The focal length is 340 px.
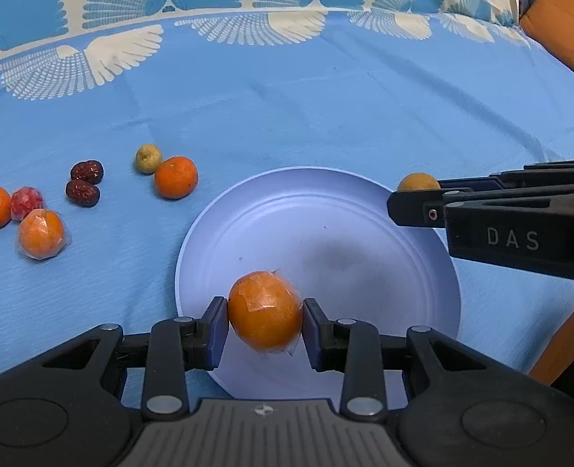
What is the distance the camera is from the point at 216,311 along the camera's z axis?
12.5 centimetres

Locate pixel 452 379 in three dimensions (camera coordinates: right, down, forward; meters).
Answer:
(0.038, 0.033, 0.066)

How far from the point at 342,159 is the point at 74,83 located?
14.14 inches

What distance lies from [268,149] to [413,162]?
0.153 metres

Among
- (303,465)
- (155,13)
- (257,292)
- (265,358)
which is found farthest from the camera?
(155,13)

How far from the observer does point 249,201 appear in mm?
261

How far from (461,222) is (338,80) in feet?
1.184

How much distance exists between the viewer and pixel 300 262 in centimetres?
24.9

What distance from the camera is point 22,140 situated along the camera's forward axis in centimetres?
29.3

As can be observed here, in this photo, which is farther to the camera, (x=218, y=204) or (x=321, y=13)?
(x=321, y=13)

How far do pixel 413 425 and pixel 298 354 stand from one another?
0.150 meters

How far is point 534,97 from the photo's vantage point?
1.688ft

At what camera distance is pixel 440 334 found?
9.2 centimetres

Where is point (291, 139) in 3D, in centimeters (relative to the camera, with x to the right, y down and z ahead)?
(0.5, -9.5, 33.4)

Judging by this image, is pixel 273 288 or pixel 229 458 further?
pixel 273 288

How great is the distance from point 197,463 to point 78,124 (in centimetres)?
38.2

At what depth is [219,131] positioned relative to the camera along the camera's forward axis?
329mm

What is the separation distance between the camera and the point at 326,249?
258 mm

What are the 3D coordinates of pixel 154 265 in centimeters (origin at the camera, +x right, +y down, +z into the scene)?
(-9.7, 2.4, 23.7)

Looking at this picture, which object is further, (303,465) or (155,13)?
(155,13)

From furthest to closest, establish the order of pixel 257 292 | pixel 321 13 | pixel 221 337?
pixel 321 13 > pixel 257 292 > pixel 221 337

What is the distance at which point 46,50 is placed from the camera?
0.367 meters

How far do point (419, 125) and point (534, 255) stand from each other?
33.8 cm
